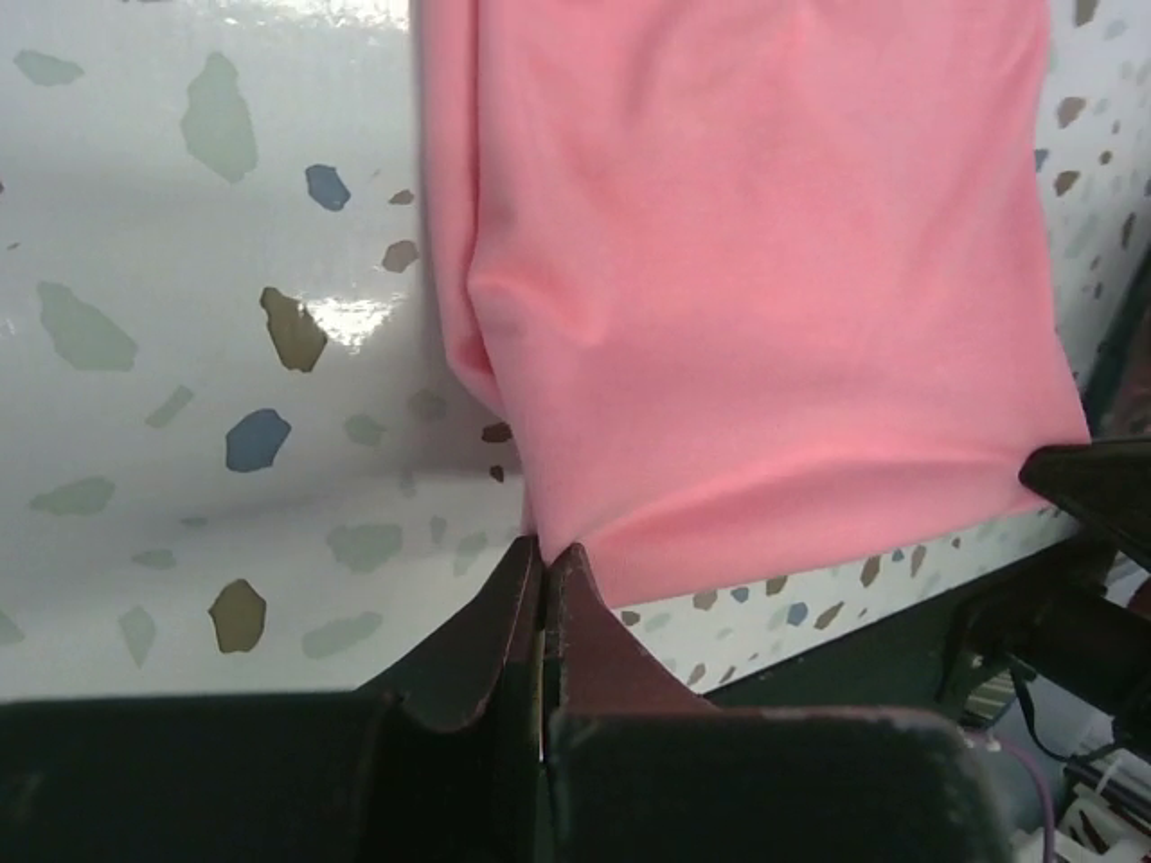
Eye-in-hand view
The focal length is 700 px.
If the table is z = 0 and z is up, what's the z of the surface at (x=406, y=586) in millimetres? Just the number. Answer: 0
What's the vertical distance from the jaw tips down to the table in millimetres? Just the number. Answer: 47
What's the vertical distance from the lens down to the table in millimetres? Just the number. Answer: 156
